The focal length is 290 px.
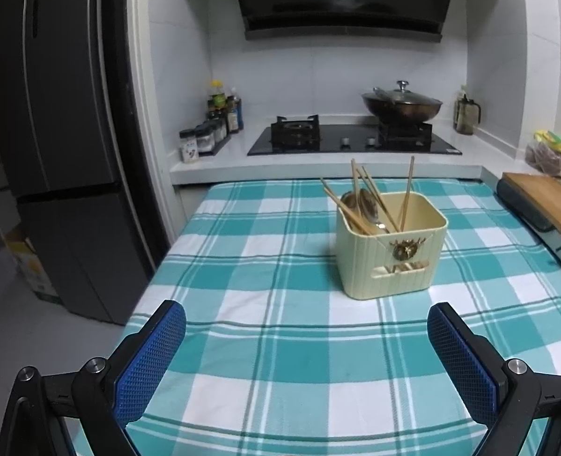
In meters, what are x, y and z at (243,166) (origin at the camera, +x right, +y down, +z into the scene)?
(-0.114, -0.187, 0.866)

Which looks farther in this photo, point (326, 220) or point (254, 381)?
point (326, 220)

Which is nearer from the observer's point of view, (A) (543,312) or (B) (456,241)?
(A) (543,312)

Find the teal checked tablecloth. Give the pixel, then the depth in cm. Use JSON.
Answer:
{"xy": [289, 347], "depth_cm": 38.3}

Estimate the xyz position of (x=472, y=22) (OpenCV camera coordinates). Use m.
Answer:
(0.889, -0.984, 0.877)

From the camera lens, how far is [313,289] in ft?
1.577

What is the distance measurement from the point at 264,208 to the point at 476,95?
3.790 ft

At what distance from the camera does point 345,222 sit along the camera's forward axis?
416mm

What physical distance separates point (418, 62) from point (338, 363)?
1.354 m

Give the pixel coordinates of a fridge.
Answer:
[59,146]

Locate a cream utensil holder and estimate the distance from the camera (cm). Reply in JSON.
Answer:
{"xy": [390, 251], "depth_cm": 39.3}

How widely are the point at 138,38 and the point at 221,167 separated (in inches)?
19.24

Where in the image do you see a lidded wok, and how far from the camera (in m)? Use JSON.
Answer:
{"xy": [401, 104], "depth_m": 0.869}

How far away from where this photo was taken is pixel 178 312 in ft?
0.346

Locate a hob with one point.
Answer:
(354, 139)

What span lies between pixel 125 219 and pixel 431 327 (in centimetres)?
104.7

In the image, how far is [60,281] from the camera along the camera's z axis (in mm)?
1241

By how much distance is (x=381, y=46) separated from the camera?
1.089 metres

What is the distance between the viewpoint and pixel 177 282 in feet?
1.692

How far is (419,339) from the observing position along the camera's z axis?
362 mm

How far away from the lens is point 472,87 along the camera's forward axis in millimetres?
1050

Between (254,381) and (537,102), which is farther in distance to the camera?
(537,102)
